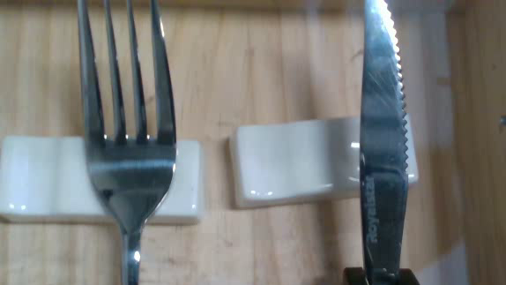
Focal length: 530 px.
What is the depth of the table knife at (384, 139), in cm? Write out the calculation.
Real span ~ 1.5 cm
Edge pixels: (360, 139), (406, 139)
Span in pixels = 406 - 360 = 46 px
Depth = focal length * real span / span in pixels = 530 * 1.5 / 46 = 17.3 cm
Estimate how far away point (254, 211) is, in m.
0.229
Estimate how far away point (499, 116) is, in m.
0.217
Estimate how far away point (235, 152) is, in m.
0.218
